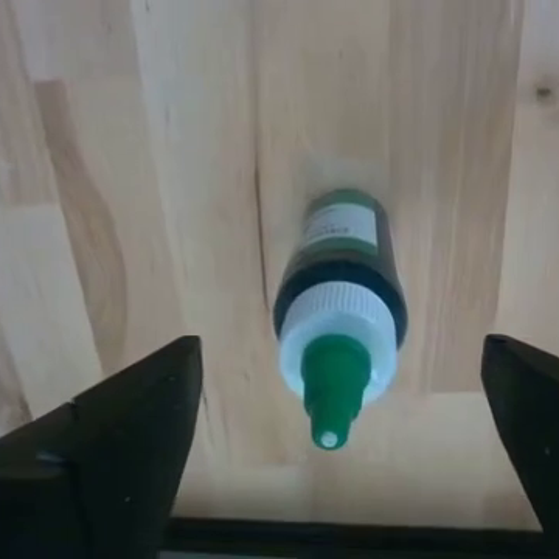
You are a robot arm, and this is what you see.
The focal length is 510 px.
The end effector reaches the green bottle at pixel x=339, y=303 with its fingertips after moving 0.2 inches left, 0.5 inches up and 0.2 inches forward.
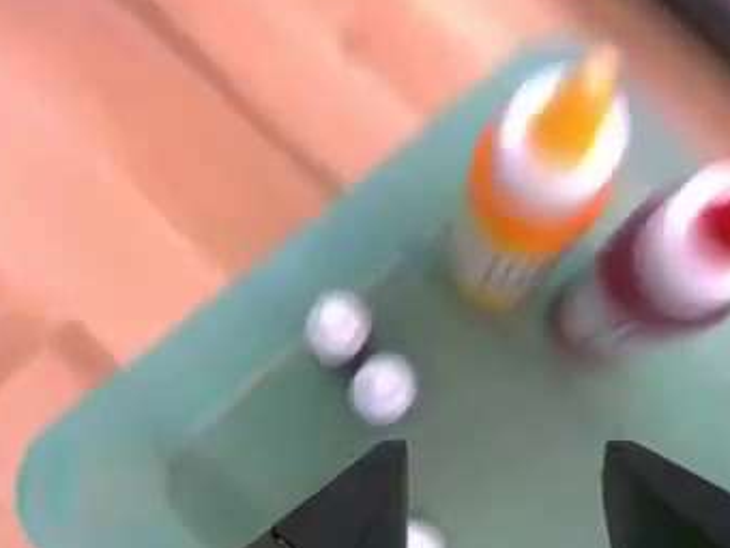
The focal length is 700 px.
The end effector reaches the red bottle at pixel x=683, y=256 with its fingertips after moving 1.5 inches right, 1.0 inches up and 2.1 inches forward.
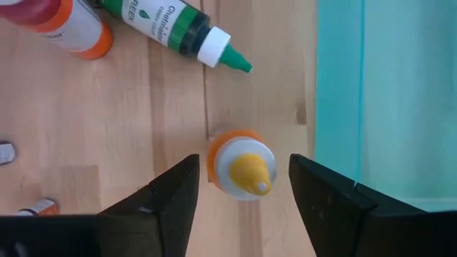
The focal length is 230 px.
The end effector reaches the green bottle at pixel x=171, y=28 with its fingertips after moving 1.9 inches left, 2.5 inches up and 2.9 inches forward.
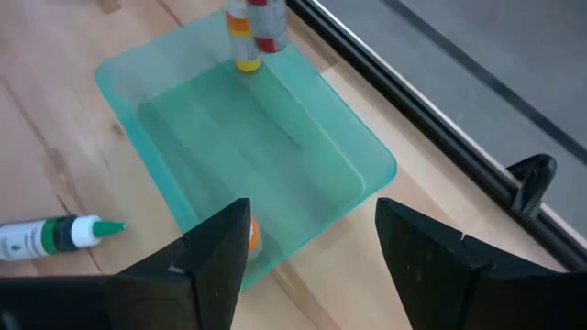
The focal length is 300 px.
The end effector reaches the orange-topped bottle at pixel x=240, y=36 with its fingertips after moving 2.6 inches left, 2.9 inches up and 9.4 inches forward.
